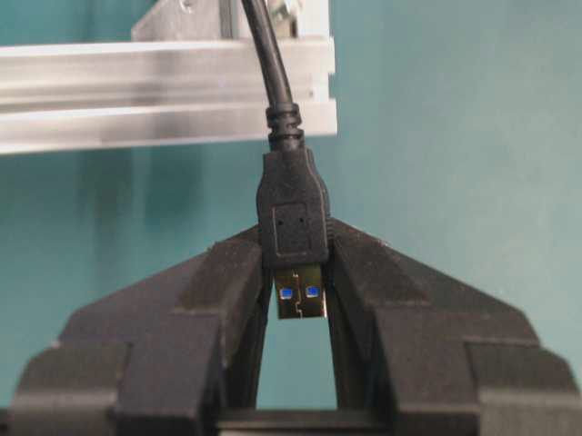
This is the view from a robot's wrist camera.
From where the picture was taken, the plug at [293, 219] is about 11.6cm away.
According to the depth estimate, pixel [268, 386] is 22.0cm from the camera.
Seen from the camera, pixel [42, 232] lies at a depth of 19.8cm.
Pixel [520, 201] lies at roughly 22.7cm from the camera.
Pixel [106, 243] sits 20.2cm from the camera.
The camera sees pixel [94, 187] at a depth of 19.8cm.
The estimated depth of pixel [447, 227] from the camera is 22.4cm.
